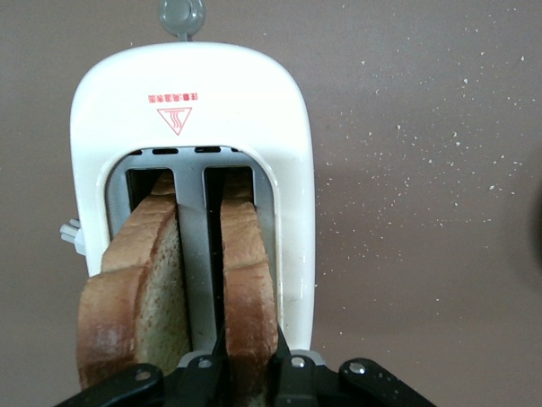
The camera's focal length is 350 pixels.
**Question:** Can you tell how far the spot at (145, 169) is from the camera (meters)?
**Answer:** Estimated at 0.194 meters.

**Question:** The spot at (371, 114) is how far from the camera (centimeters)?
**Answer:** Close to 32.2 centimeters.

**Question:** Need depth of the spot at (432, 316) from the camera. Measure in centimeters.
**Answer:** Its depth is about 37.1 centimeters.

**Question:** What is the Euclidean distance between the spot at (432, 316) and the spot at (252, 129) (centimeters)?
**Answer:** approx 31.5 centimeters

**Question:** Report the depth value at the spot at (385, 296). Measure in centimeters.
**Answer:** It's 36.7 centimeters away.

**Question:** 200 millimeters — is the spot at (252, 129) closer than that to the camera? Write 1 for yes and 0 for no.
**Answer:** 1

